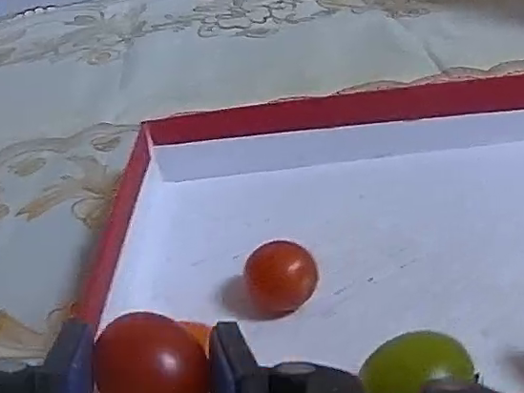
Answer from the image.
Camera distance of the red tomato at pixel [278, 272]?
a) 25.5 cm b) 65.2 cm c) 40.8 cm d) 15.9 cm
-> a) 25.5 cm
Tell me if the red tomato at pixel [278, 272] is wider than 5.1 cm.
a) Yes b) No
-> b) No
